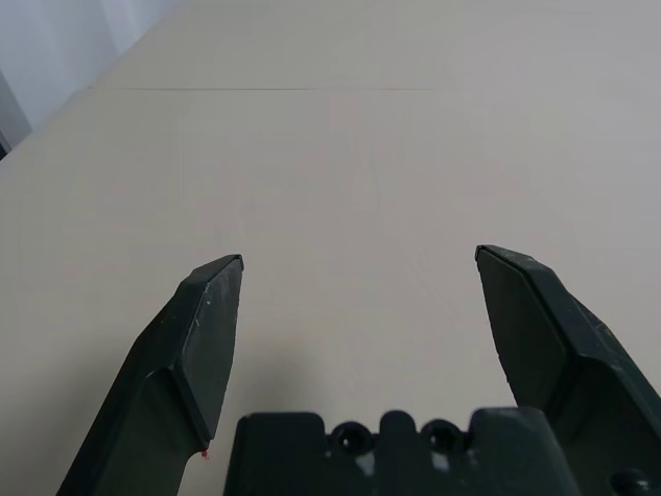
Camera-to-spot at pixel (294, 421) range? Tell me briefly.

Looks like 6.3 centimetres.

Range to the spot at pixel (168, 390)? Answer in a sentence.

I'd estimate 8.0 centimetres.

Please compare the spot at pixel (171, 448) and the spot at pixel (453, 456) and say which is nearer to the camera. Answer in a sentence.

Pretty sure it's the spot at pixel (453, 456).

Could you check if the spot at pixel (567, 422) is closer to the camera than 6.1 centimetres? Write 1 for yes and 0 for no.

0

Can you tell how far the spot at pixel (166, 376) is from the camera? Answer in a sentence.

The camera is 7.8 centimetres from the spot at pixel (166, 376).

